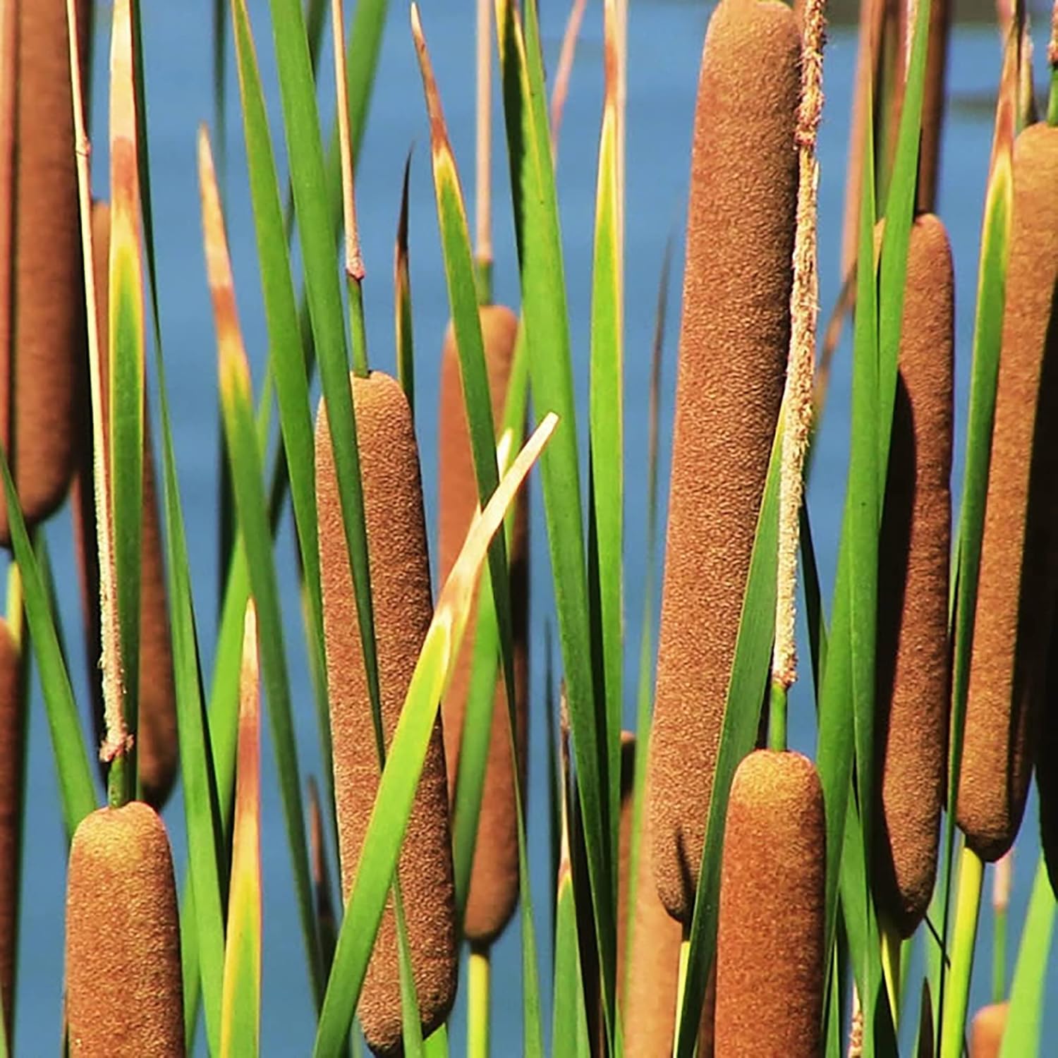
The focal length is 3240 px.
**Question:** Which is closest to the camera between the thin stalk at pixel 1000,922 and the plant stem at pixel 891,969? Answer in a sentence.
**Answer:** Comparing how far the thin stalk at pixel 1000,922 and the plant stem at pixel 891,969 are from the camera, the nearer is the plant stem.

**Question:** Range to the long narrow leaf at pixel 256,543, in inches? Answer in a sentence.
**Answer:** The long narrow leaf at pixel 256,543 lies at roughly 27.8 in from the camera.

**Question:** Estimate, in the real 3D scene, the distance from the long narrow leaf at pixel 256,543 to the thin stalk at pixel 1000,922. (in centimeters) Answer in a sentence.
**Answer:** A straight line from the long narrow leaf at pixel 256,543 to the thin stalk at pixel 1000,922 would be 39.3 cm long.

